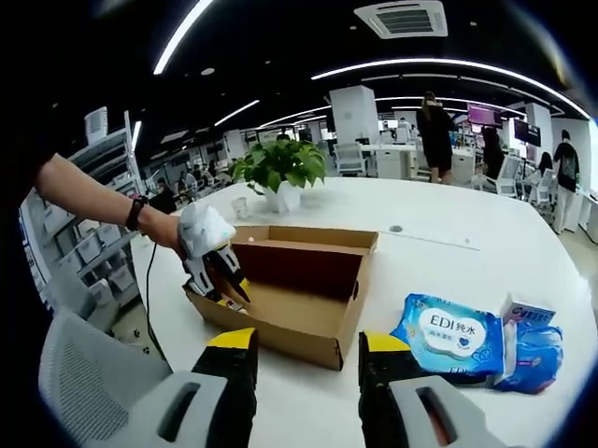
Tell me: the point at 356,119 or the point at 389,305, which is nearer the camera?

point at 389,305

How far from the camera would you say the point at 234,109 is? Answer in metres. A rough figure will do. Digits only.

4.4

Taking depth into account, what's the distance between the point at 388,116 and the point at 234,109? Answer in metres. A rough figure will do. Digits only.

4.7

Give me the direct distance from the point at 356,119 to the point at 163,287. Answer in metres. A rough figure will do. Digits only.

5.7

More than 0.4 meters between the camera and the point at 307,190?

yep

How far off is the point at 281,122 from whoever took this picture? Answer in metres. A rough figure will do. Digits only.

5.3

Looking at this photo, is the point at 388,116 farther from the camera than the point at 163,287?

yep

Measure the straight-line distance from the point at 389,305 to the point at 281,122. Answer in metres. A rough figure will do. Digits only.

6.3

